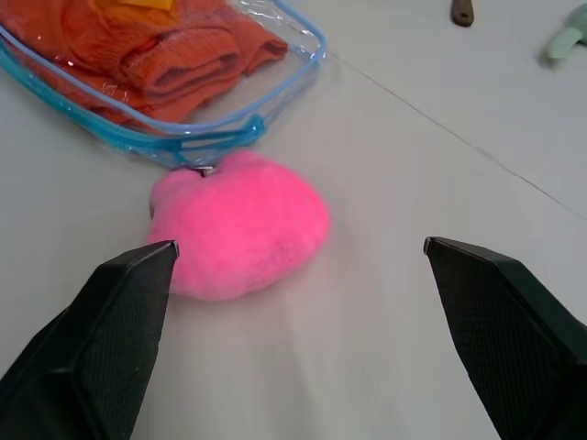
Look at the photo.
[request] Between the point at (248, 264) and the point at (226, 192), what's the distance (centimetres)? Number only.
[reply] 3.6
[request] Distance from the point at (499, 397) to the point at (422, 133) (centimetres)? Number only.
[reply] 29.3
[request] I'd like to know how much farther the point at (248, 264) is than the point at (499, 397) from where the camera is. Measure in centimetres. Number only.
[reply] 9.7
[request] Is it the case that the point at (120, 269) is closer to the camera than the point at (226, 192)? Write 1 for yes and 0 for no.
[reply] 1
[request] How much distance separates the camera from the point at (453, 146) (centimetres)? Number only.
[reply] 32.5
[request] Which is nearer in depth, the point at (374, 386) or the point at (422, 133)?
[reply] point at (374, 386)
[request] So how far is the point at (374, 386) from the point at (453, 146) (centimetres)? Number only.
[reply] 22.9
